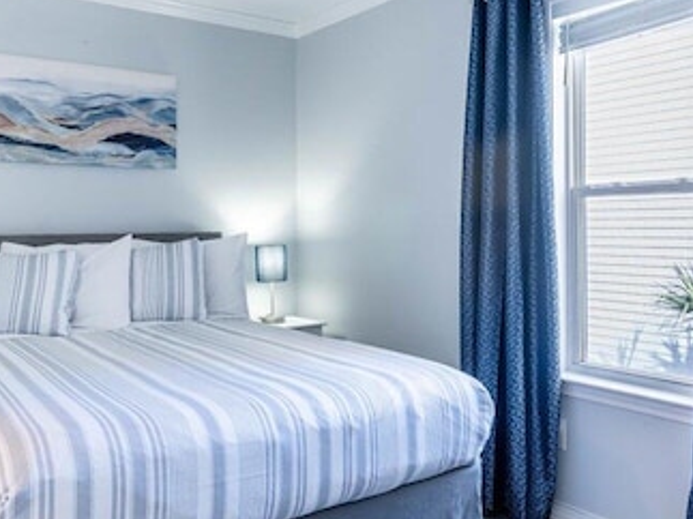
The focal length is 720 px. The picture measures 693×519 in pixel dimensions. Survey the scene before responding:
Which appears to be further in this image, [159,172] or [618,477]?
[159,172]

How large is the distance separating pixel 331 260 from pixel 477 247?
1.31 meters

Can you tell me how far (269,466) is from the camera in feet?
6.25

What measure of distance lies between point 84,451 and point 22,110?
2.51 meters

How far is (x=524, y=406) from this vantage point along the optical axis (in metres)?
3.02

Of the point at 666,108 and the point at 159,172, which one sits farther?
the point at 159,172

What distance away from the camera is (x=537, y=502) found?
298 cm

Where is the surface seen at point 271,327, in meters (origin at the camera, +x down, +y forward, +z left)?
(0.33, 3.49, 0.37)

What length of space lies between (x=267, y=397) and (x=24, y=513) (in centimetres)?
72

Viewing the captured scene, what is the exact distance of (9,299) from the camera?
3.16 m

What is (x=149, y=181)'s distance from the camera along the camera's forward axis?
4059 mm

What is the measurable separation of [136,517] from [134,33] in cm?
304

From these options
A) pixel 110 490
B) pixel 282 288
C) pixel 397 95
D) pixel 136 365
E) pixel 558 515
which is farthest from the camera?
pixel 282 288

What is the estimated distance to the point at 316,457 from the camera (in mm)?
2005

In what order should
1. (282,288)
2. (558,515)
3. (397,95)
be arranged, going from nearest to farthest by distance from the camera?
(558,515) < (397,95) < (282,288)

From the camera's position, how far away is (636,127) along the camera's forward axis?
290 cm

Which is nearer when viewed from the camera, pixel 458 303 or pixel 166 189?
pixel 458 303

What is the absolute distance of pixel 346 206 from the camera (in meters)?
4.23

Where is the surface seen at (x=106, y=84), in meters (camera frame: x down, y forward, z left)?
(-0.95, 3.86, 1.31)

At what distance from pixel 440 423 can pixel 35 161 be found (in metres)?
2.54

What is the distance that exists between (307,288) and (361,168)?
93 centimetres

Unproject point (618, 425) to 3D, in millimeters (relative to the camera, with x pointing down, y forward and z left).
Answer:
(647, 2867, -1058)

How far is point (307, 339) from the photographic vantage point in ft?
10.0
